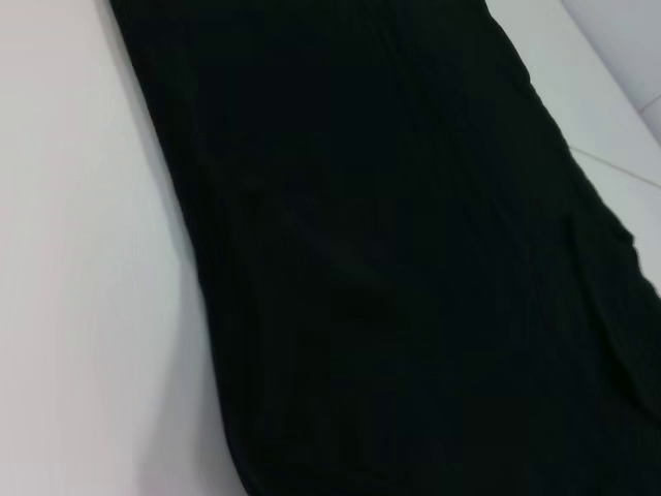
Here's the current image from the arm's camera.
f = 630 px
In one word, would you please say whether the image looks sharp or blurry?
Blurry
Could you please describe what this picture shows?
A piece of black fabric, possibly a garment, lies across a plain white surface.
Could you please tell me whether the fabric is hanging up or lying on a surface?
Lying on a surface
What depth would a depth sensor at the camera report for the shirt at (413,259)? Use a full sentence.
The estimated depth of the shirt at (413,259) from the camera is 35.2 centimetres.
